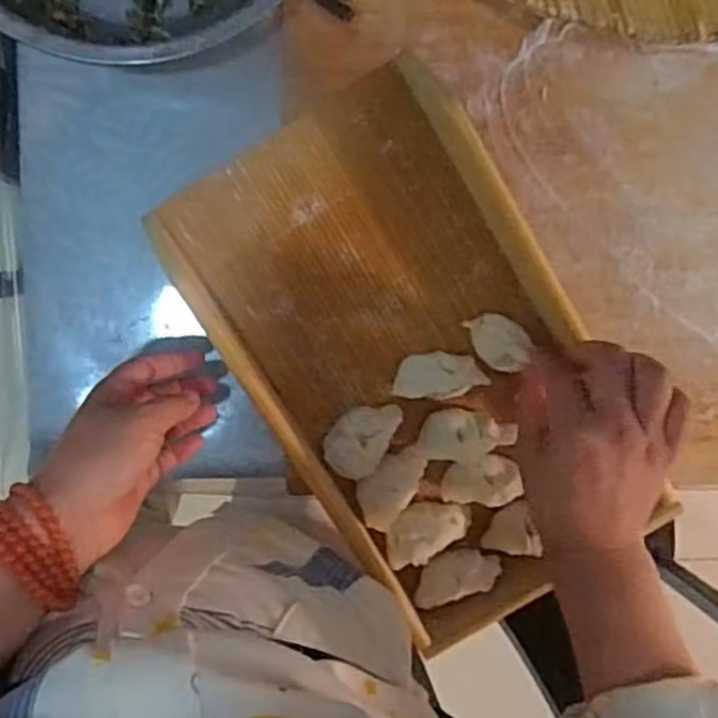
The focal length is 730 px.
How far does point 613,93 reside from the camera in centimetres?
50.6

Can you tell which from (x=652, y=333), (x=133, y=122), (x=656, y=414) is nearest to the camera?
(x=656, y=414)

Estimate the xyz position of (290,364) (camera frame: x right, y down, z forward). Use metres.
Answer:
(-0.047, 0.004, 0.495)

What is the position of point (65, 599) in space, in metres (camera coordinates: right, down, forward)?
(-0.142, 0.116, 0.351)

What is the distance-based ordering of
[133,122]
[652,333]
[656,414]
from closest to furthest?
[656,414] < [133,122] < [652,333]

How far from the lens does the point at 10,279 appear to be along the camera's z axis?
0.51 meters

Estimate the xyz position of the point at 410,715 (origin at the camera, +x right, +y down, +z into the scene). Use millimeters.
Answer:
(26, 184, 397)

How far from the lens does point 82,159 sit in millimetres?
480

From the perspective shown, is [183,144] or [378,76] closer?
[378,76]

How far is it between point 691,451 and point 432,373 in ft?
0.70

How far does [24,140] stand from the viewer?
47.9 cm

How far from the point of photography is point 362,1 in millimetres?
477

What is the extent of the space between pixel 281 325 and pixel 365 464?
107 mm

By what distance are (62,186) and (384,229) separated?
22.1 centimetres

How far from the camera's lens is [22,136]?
481mm

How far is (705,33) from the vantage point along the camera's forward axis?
1.400ft

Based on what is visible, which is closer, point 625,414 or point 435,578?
point 625,414

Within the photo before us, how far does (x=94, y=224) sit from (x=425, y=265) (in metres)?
0.23

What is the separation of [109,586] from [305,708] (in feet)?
0.46

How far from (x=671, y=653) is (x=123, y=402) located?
0.32 metres

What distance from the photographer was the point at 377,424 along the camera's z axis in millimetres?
481

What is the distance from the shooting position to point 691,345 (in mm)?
542
